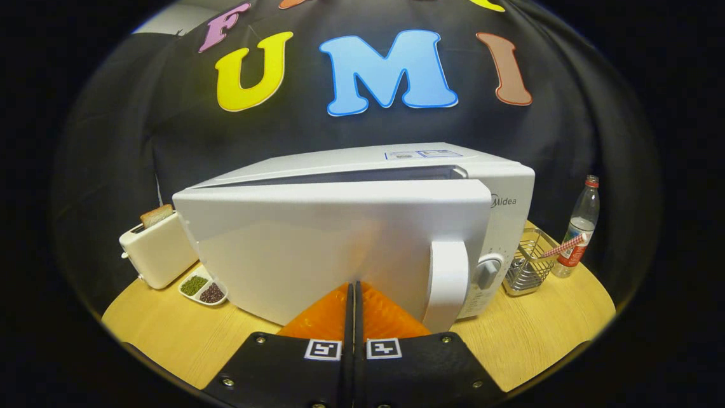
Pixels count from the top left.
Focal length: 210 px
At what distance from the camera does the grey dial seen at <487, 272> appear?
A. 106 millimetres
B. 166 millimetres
B
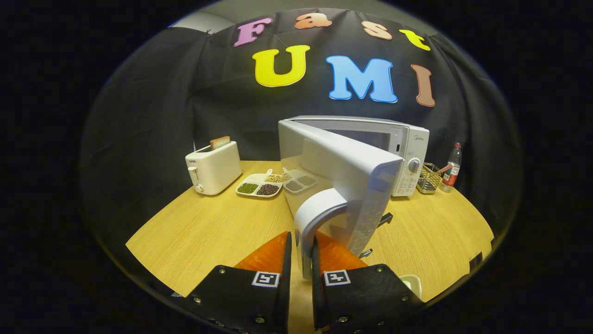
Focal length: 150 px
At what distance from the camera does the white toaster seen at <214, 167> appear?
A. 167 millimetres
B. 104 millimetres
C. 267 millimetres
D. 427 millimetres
D
